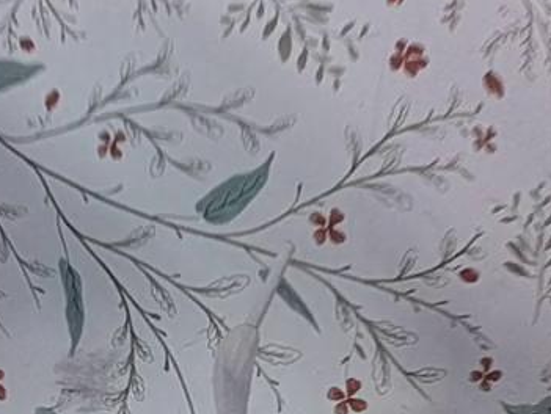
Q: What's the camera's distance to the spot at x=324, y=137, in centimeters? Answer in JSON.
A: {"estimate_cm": 20.2}
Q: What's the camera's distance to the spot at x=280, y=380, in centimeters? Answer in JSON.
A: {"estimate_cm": 18.1}
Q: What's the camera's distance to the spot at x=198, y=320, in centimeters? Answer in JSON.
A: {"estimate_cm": 18.4}
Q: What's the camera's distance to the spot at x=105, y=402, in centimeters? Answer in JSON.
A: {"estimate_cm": 17.5}
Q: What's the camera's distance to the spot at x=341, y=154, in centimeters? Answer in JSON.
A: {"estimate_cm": 20.1}
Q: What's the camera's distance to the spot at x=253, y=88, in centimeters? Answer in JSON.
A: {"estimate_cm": 20.4}
